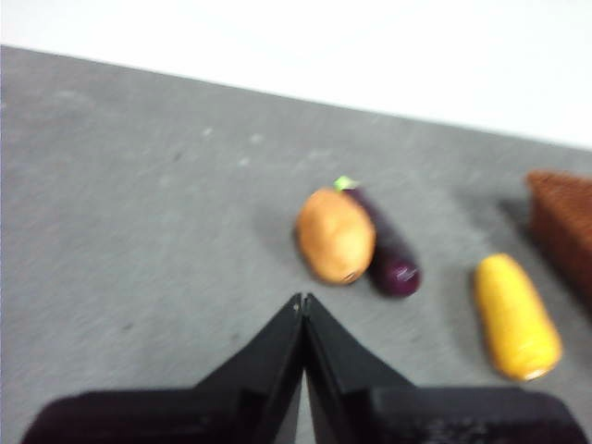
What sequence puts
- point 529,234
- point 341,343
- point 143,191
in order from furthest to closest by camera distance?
point 529,234 → point 143,191 → point 341,343

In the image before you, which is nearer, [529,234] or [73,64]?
[529,234]

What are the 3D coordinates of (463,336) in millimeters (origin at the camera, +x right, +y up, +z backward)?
(136, -96, -356)

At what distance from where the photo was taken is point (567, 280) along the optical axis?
1.507 ft

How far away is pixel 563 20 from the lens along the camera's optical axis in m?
0.70

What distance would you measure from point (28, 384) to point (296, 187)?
0.32 meters

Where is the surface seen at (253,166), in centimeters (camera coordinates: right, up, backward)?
(-5.9, 6.8, -50.5)

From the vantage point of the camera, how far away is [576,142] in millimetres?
853

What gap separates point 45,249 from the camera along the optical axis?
1.062 feet

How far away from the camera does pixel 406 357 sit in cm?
32.1

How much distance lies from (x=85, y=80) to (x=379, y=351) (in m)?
0.54

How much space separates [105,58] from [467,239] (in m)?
0.59

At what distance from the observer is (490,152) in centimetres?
73.0

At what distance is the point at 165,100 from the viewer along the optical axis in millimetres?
599

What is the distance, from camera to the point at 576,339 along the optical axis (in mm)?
387

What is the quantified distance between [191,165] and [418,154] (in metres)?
0.35

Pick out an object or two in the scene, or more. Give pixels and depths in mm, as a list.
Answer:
- potato (335, 236): 348 mm

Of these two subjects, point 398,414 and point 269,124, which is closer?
point 398,414
